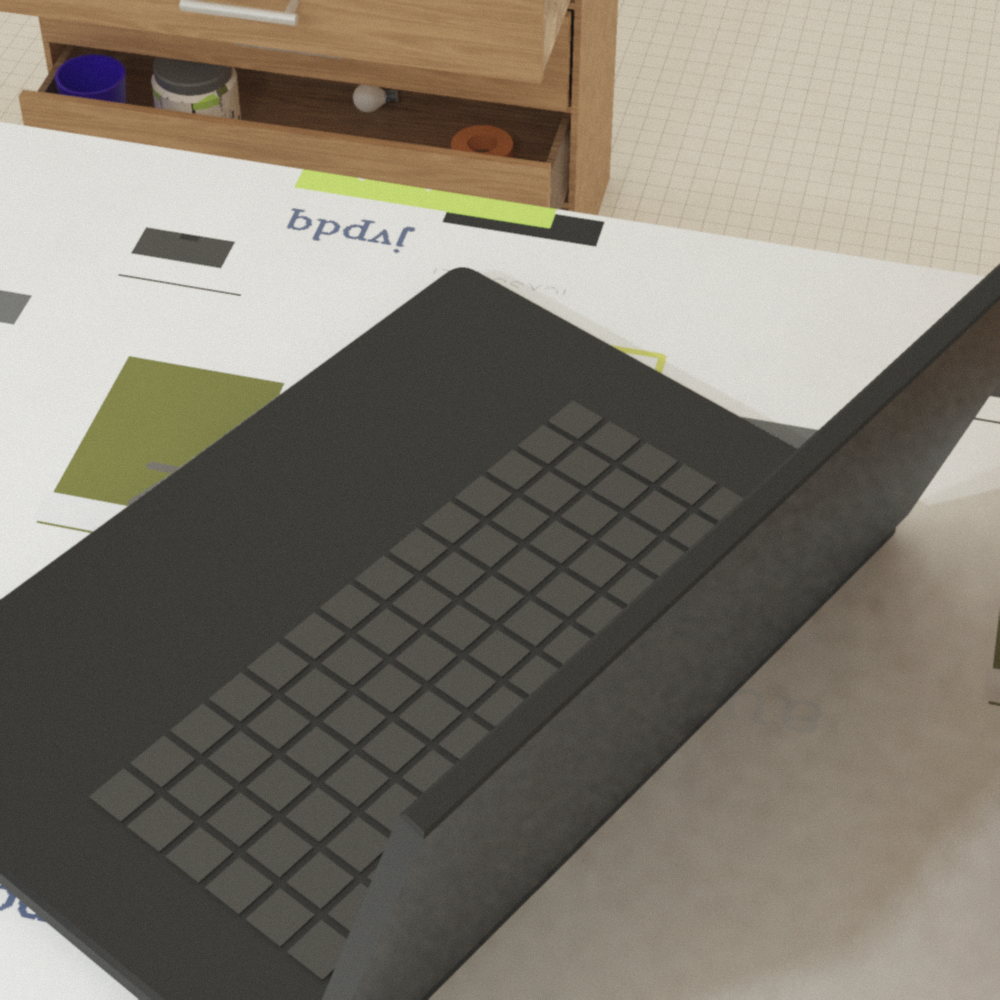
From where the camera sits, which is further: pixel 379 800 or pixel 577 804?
pixel 379 800

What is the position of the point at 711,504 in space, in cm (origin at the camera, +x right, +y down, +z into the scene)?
(8.2, 0.2, 83.8)

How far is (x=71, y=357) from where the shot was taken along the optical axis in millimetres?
916

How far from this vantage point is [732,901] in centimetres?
72.5

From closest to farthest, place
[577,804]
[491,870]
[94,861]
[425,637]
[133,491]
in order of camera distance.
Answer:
[491,870] < [577,804] < [94,861] < [425,637] < [133,491]

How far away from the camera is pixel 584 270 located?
95.8 centimetres

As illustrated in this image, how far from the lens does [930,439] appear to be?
72.5 centimetres

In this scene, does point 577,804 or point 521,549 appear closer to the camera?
point 577,804

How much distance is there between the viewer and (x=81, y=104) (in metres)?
2.188

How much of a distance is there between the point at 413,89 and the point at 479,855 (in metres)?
1.692

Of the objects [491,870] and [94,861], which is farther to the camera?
[94,861]

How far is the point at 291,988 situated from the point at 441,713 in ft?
0.395

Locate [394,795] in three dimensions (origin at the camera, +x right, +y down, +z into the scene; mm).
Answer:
(-36, 102, 740)

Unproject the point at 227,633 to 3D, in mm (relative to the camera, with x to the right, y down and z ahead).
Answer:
(-100, 49, 792)

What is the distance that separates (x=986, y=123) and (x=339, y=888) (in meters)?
2.050

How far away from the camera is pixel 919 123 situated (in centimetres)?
257.4

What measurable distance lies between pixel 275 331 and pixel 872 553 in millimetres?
276

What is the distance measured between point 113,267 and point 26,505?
149 mm

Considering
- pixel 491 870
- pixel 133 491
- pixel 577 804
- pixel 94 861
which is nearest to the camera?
pixel 491 870

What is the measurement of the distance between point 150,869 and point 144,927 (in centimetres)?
2.3

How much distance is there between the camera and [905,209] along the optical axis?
2458mm

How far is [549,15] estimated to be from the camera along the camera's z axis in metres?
1.985

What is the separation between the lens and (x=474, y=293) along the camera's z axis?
3.044 feet
